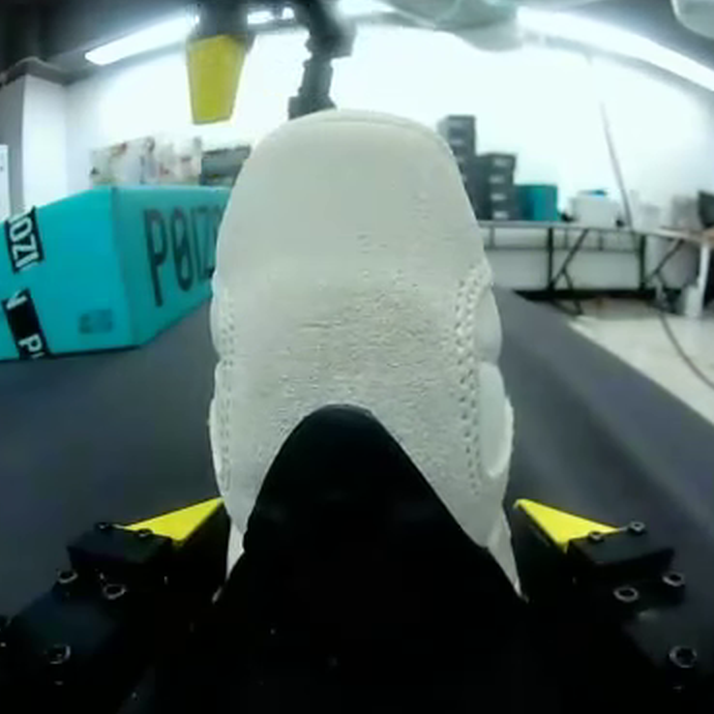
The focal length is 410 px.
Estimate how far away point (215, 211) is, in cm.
55.4
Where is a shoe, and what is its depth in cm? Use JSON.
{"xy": [353, 281], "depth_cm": 8.0}
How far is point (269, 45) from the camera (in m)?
2.490
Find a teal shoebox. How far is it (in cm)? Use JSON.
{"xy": [97, 267], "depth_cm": 31.4}
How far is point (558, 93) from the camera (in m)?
2.612
